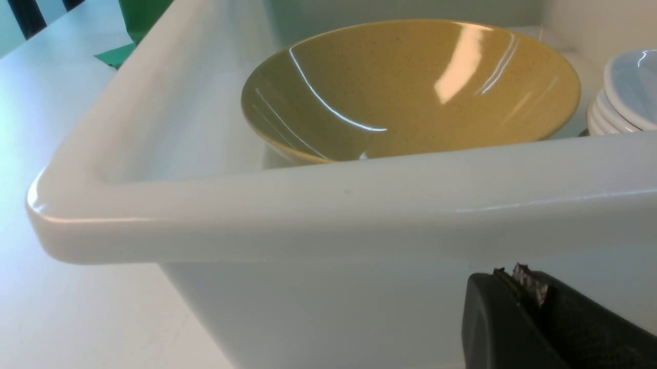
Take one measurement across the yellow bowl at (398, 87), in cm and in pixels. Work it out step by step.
Physical size ≈ 21.6 cm
Edges: (242, 102), (574, 71)
Apparent size = √((574 − 242)² + (102 − 71)²) = 333 px
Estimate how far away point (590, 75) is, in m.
0.47
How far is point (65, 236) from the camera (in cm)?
13.2
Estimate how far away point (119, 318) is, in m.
0.29
